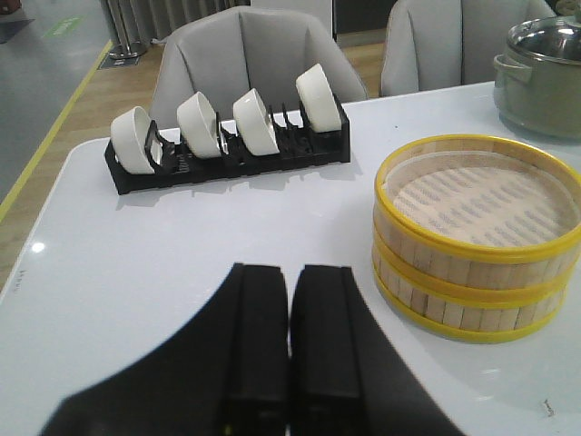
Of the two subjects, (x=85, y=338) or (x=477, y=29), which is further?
(x=477, y=29)

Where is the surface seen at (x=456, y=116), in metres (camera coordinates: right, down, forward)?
(0.321, -0.158, 0.872)

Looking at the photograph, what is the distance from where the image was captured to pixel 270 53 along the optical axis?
40.70 inches

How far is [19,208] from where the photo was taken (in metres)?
2.175

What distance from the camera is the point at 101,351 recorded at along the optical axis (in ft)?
1.655

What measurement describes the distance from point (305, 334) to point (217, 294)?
0.080 ft

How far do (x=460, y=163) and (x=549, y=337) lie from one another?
0.224 m

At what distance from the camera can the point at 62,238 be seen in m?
0.674

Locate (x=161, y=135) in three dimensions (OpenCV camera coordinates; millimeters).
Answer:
(-263, -126, 903)

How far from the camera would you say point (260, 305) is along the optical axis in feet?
0.324

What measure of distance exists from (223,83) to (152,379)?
1019 millimetres

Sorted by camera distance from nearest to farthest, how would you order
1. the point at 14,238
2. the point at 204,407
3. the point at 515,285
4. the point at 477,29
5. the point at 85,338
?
the point at 204,407, the point at 515,285, the point at 85,338, the point at 477,29, the point at 14,238

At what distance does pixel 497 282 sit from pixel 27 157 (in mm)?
2732

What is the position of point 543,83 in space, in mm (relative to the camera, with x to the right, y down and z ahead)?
(403, -184, 719)

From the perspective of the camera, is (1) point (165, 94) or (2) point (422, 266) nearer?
(2) point (422, 266)

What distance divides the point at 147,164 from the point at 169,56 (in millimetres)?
369

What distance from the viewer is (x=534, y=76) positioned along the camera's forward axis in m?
0.726

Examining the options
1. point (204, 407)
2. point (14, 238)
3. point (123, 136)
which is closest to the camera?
point (204, 407)

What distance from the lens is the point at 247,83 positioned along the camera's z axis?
106.1 cm

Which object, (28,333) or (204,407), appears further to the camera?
(28,333)

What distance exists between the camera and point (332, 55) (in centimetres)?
99.3

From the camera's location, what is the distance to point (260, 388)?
75 millimetres

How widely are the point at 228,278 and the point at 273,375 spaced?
3.6cm
